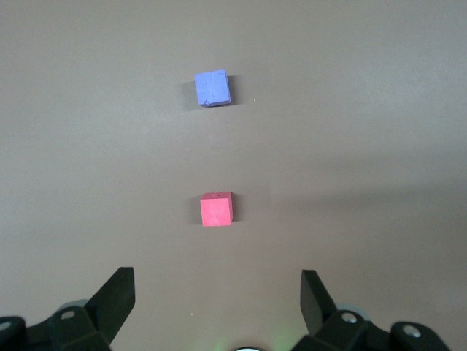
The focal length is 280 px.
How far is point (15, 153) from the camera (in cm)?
65.0
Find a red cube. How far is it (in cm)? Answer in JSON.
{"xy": [217, 210], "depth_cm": 58.4}
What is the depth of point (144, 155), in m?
0.64
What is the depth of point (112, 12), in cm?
58.8
